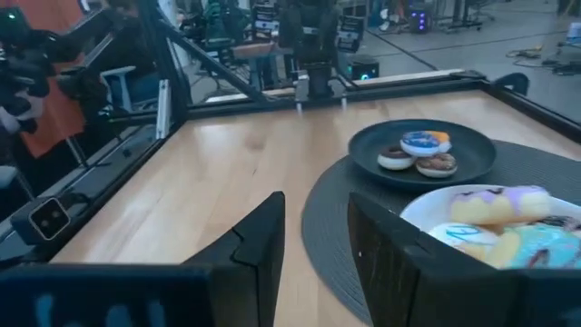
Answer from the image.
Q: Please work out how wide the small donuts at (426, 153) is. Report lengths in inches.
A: 1.9 inches
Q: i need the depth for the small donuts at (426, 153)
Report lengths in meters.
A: 0.378 meters
